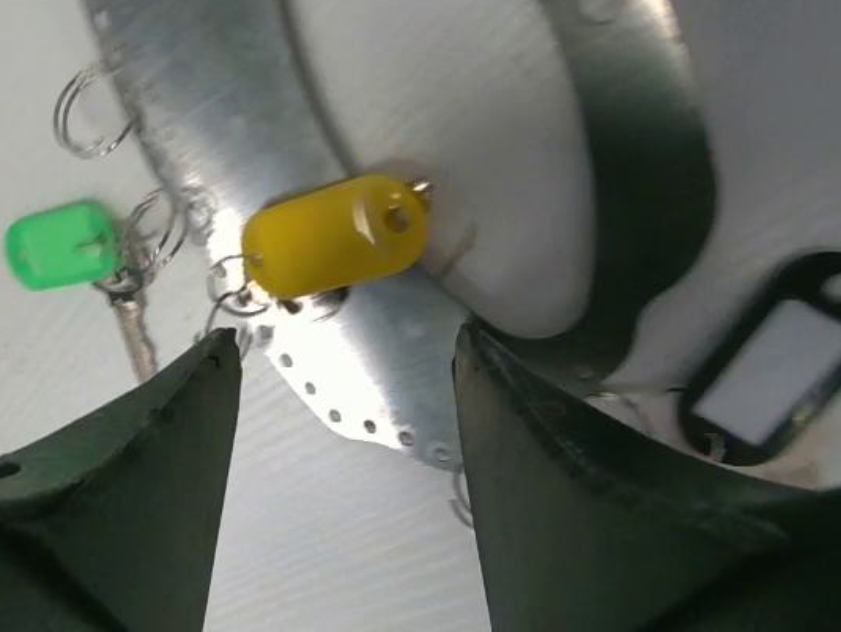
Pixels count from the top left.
Using top-left origin pixel coordinates, which of the yellow key at (337, 235) or the black tag at (792, 342) has the minimum vertical coordinate?

The yellow key.

Suppose a light puff of air blows the yellow key at (337, 235) slightly toward the camera's left. Do the yellow key at (337, 235) and the green key at (62, 246) end up further apart or closer together?

Closer together.

Does nudging the green key at (62, 246) toward the right edge of the picture mean closing in on the black tag at (792, 342) sideways?

Yes.

Seen from the camera, does reaching the yellow key at (337, 235) from its left put the hand between the black tag at (792, 342) and the yellow key at (337, 235)?

No.

Is `depth(the green key at (62, 246)) - depth(the black tag at (792, 342))` positive or negative?

Positive.

